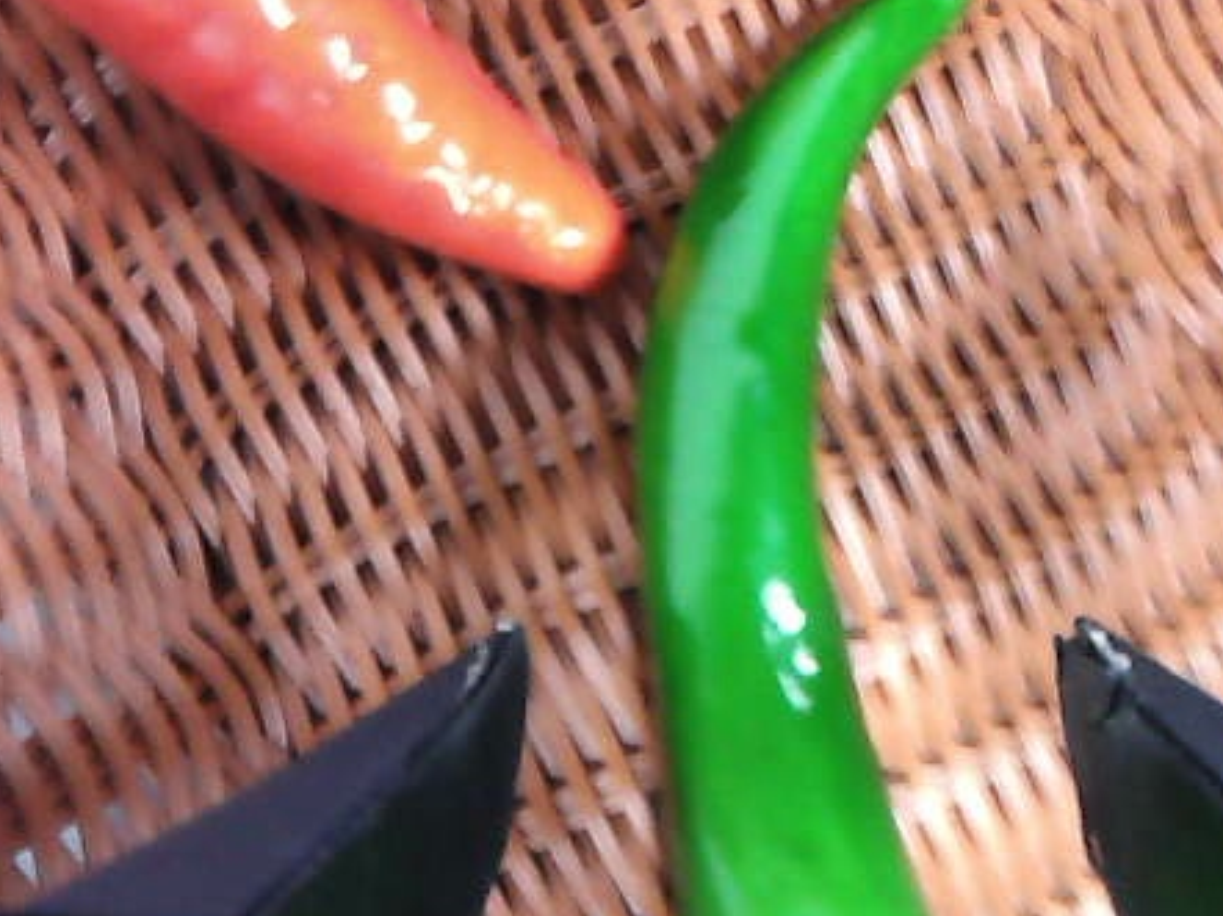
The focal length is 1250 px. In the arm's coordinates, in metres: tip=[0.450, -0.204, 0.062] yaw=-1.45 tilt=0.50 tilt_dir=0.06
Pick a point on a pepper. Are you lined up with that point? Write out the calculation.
Pepper: at (770, 604)
Where the gripper would land: (795, 661)
Offset right in the image ≈ -0.002 m
Offset up in the image ≈ 0.005 m
Image right, in the arm's axes = (cos(yaw), sin(yaw)) = (cos(-1.45), sin(-1.45)) = (0.121, -0.993)
Image up, in the arm's axes = (-sin(yaw), cos(yaw)) = (0.993, 0.121)
Move = offset right * image right + offset up * image up = -0.002 * (0.121, -0.993) + 0.005 * (0.993, 0.121) = (0.005, 0.003) m
New position = tip + move = (0.450, -0.204) + (0.005, 0.003) = (0.455, -0.201) m
Distance to move = sqrt(0.005^2 + 0.003^2) = 0.006 m
Lined up (within 0.02 m)? 0.006 < 0.02, so yes
